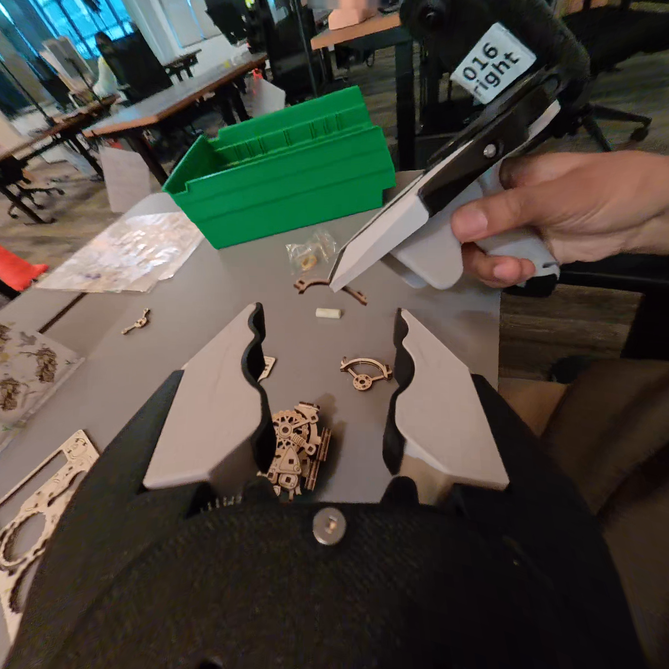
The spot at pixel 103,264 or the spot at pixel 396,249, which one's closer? the spot at pixel 396,249
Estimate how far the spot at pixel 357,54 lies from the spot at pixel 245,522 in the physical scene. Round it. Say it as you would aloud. one hundred eighty-eight centimetres
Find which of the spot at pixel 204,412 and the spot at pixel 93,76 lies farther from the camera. the spot at pixel 93,76
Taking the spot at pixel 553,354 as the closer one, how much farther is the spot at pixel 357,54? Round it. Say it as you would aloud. thirty-nine centimetres
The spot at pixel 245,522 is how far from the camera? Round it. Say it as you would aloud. five centimetres
